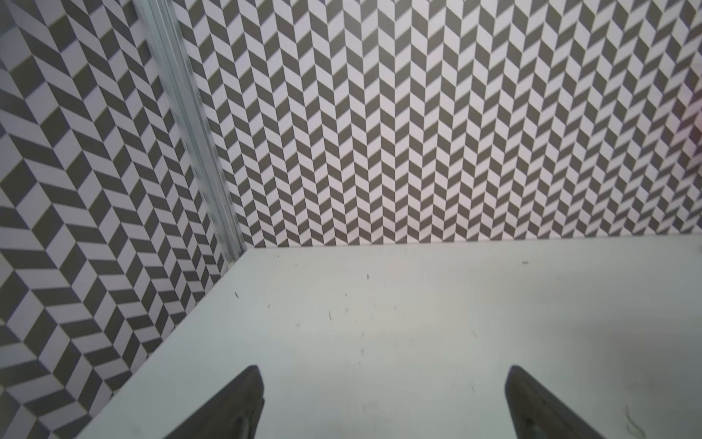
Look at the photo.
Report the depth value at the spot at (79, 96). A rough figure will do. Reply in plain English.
About 26 cm.
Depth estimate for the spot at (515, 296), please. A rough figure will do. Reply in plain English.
Its depth is about 34 cm.
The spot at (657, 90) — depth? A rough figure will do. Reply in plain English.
Depth: 40 cm.
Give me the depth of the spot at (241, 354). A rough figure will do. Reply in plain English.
The spot at (241, 354) sits about 27 cm away.
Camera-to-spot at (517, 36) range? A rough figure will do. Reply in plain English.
I'd estimate 37 cm.
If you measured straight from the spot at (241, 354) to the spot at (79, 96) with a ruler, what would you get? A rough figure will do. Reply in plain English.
Approximately 31 cm.
